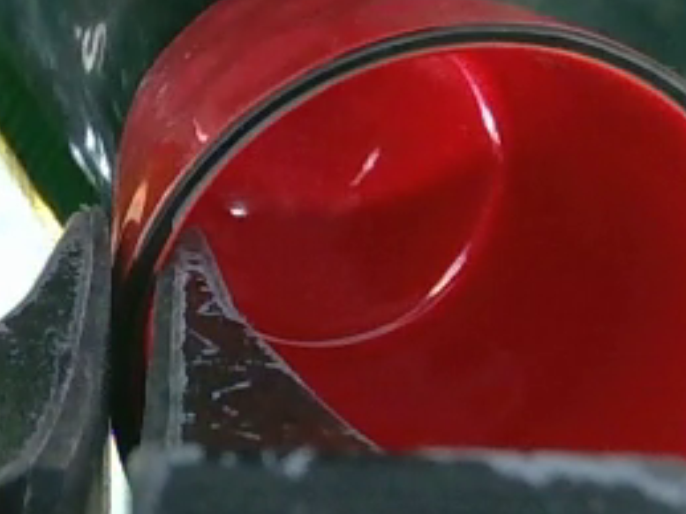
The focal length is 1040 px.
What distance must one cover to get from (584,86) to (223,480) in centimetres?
13.5

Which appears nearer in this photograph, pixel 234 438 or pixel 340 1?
pixel 234 438

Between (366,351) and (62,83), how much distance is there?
0.084 metres

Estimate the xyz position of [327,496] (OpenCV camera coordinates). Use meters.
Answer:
(-0.001, 0.008, 0.034)

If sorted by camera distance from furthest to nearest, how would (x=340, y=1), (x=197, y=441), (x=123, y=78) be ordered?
(x=123, y=78), (x=340, y=1), (x=197, y=441)

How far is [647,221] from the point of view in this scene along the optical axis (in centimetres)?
16.5

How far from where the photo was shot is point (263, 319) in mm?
200

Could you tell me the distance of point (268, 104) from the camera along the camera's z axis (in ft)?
0.384

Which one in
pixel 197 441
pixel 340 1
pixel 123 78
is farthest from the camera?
pixel 123 78

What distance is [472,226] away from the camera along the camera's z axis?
20.3 cm

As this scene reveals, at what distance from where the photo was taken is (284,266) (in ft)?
0.659

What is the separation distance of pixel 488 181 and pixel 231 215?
49 mm

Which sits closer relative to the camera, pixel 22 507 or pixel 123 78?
pixel 22 507

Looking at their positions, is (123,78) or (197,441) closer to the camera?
(197,441)

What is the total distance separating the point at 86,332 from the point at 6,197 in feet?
0.443

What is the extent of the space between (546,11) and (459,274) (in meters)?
0.075

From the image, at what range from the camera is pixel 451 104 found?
19.9 centimetres

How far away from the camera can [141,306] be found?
11.1cm

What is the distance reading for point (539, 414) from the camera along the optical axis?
0.178m

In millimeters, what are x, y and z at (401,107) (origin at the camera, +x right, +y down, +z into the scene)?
(11, -28, 198)

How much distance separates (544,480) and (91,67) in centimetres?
19.4

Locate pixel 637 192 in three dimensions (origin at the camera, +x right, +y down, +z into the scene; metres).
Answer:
(0.044, -0.010, 0.164)

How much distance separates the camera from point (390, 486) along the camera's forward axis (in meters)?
0.035
